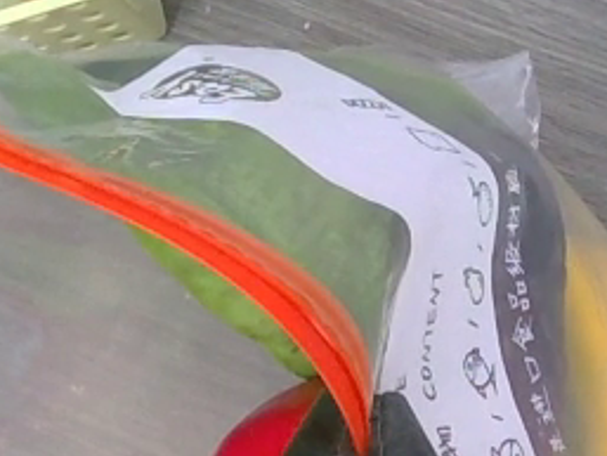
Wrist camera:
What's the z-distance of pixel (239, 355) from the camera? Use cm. 38.7 cm
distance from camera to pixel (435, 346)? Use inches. 6.3 in
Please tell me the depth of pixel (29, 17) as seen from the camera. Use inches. 12.9 in
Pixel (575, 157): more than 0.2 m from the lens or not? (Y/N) Y
